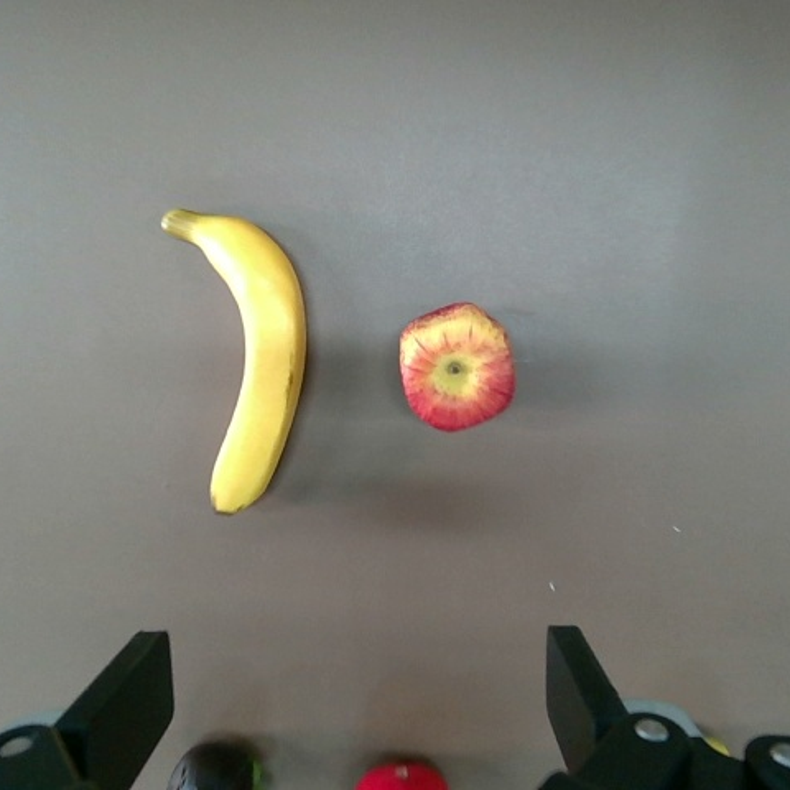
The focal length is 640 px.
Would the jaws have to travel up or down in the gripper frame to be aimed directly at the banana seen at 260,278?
up

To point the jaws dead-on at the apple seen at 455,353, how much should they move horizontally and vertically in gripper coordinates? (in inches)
1.5 in to the right, 2.9 in up

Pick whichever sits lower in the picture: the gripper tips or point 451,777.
point 451,777

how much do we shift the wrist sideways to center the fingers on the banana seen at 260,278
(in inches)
2.9 in to the left

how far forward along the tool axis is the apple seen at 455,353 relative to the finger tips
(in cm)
18.9 cm

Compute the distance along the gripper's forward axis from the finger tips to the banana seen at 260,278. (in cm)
21.6 cm

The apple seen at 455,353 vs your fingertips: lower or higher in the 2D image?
higher

